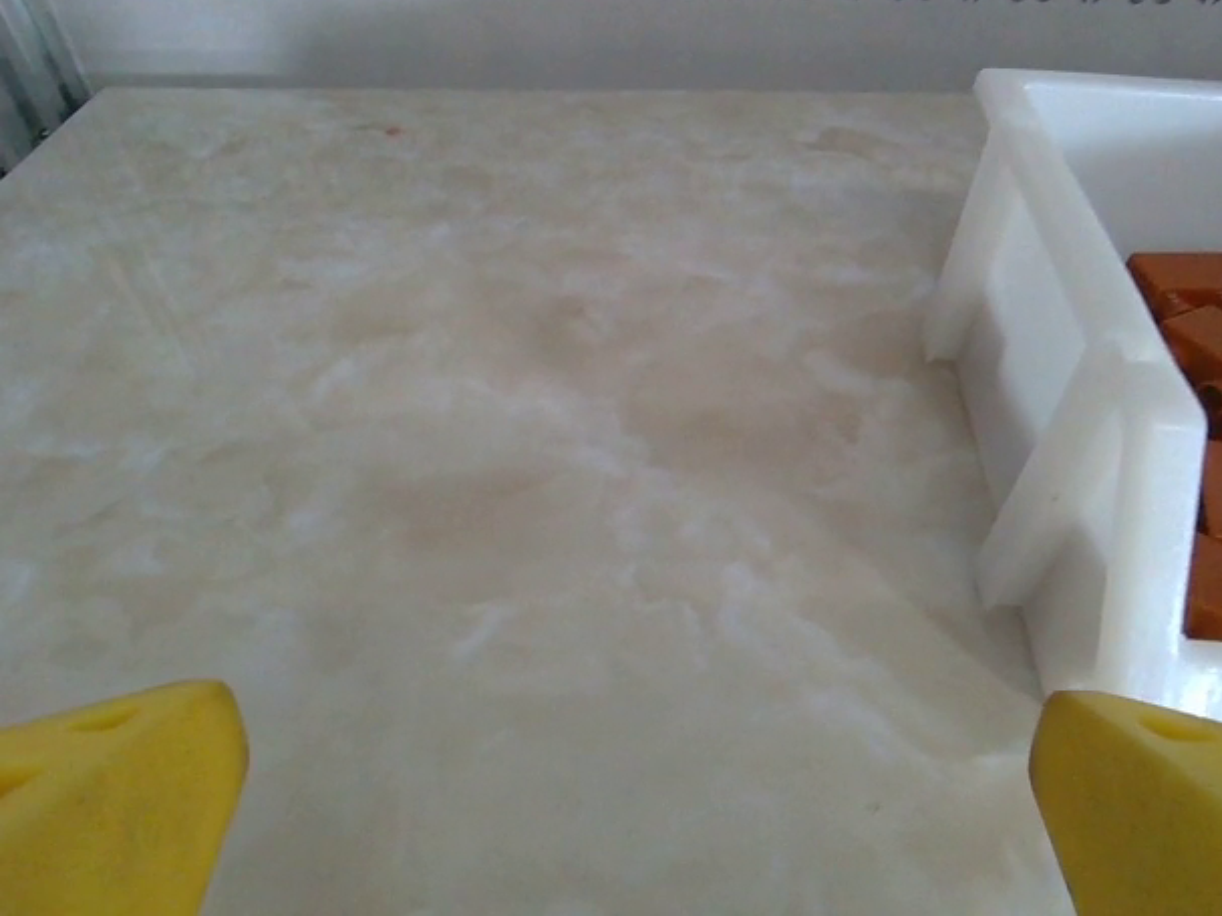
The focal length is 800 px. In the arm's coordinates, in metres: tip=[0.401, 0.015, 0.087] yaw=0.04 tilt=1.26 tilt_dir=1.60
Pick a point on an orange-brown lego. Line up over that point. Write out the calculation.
Orange-brown lego: pixel (1178, 282)
Spot straight below the gripper: (620, 914)
Offset right in the picture ≈ 0.157 m
Offset up in the picture ≈ 0.153 m
Picture right, in the arm's axes = (cos(yaw), sin(yaw)) = (cos(0.04), sin(0.04)) = (0.999, 0.040)
Picture up, in the arm's axes = (-sin(yaw), cos(yaw)) = (-0.040, 0.999)
Move = offset right · picture right + offset up · picture up = 0.157 · (0.999, 0.040) + 0.153 · (-0.040, 0.999) = (0.151, 0.159) m
New position = tip + move = (0.401, 0.015) + (0.151, 0.159) = (0.552, 0.174) m
Length of the move = √(0.151² + 0.159²) = 0.219 m
Lined up to begin with (within 0.02 m)? 0.219 ≥ 0.02, so no
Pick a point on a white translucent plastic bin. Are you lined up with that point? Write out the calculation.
White translucent plastic bin: pixel (1102, 170)
Spot straight below the gripper: (620, 914)
Offset right in the picture ≈ 0.133 m
Offset up in the picture ≈ 0.173 m
Picture right, in the arm's axes = (cos(yaw), sin(yaw)) = (cos(0.04), sin(0.04)) = (0.999, 0.040)
Picture up, in the arm's axes = (-sin(yaw), cos(yaw)) = (-0.040, 0.999)
Move = offset right · picture right + offset up · picture up = 0.133 · (0.999, 0.040) + 0.173 · (-0.040, 0.999) = (0.126, 0.178) m
New position = tip + move = (0.401, 0.015) + (0.126, 0.178) = (0.527, 0.193) m
Length of the move = √(0.126² + 0.178²) = 0.218 m
Lined up (within 0.02 m)? 0.218 ≥ 0.02, so no
